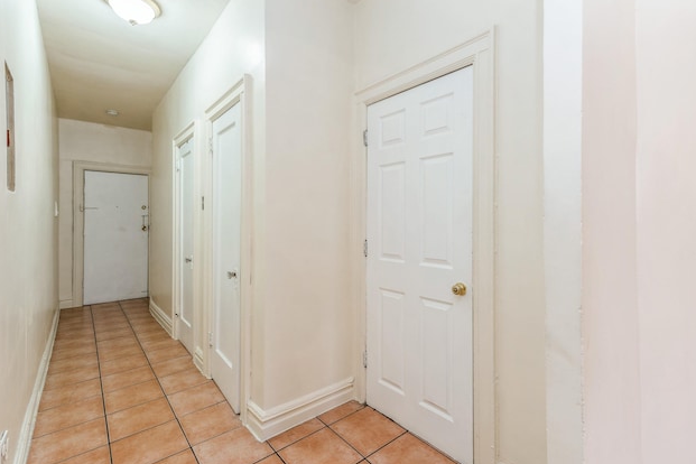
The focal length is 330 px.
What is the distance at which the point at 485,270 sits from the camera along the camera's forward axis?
1517 mm

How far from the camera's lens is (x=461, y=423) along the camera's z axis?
162 cm

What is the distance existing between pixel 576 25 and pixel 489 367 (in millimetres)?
1343

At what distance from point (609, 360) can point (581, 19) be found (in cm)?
78

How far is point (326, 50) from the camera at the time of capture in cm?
209

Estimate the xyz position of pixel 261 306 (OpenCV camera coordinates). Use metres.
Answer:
(-0.50, 0.43, 1.88)

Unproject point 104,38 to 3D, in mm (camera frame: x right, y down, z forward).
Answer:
(-2040, -1622, 2718)

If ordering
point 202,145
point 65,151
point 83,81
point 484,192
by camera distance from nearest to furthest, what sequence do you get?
point 484,192 < point 202,145 < point 83,81 < point 65,151

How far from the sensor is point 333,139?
7.01ft

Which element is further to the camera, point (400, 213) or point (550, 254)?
point (400, 213)

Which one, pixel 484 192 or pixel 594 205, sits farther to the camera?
pixel 484 192

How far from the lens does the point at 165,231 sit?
376 centimetres

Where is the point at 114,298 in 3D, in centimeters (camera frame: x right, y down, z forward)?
(-354, 101, 494)

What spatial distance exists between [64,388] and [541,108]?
3.43 m

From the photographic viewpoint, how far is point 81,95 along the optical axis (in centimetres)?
387

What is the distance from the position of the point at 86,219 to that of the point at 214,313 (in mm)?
3670

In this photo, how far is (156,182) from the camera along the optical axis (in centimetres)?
418

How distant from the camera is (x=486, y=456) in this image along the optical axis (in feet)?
4.95

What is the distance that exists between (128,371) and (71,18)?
2.77m

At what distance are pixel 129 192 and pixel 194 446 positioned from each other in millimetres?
4525

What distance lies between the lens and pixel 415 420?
6.08ft

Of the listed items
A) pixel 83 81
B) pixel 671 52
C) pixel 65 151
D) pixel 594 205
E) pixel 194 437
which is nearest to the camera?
pixel 594 205
